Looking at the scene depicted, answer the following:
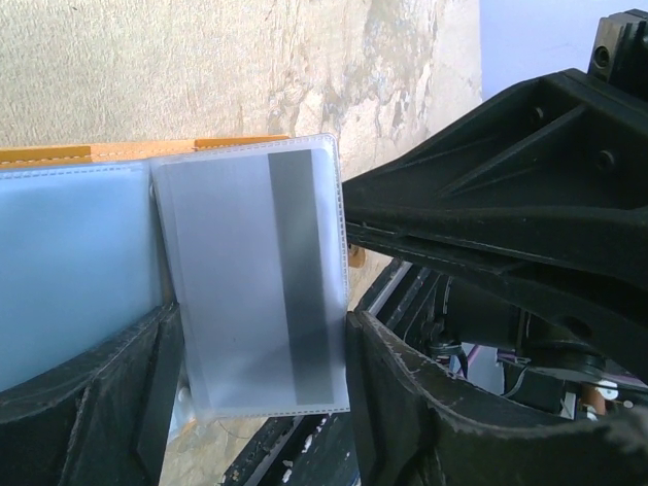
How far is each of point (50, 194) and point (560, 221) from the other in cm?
12.5

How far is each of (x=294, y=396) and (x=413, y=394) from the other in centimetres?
7.5

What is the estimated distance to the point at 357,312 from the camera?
13.6 cm

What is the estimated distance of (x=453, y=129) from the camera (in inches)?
5.96

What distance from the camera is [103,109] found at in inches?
4.93

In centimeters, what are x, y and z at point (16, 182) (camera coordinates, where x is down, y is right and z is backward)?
(-1.4, -7.1, -9.7)

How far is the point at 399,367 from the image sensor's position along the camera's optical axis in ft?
0.30

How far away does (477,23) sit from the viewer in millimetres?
511

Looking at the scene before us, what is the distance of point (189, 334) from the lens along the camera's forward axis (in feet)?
0.46

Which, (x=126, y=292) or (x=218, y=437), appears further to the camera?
(x=218, y=437)

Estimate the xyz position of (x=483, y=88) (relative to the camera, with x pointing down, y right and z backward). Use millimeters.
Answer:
(-190, 194, -561)

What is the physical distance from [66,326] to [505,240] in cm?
11.8

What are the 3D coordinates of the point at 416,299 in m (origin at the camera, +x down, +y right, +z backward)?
(0.044, 0.072, -0.358)

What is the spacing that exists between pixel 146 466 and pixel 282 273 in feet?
0.21

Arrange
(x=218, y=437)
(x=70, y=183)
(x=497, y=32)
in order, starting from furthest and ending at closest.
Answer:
(x=497, y=32) → (x=218, y=437) → (x=70, y=183)

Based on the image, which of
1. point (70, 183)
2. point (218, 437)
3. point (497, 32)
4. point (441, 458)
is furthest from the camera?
point (497, 32)

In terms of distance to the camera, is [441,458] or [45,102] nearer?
[441,458]

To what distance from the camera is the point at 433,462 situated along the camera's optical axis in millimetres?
64

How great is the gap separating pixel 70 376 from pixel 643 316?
130mm

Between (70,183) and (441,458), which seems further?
(70,183)

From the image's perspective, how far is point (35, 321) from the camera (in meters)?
0.10

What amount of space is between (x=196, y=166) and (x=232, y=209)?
17mm

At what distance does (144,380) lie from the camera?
10.2cm
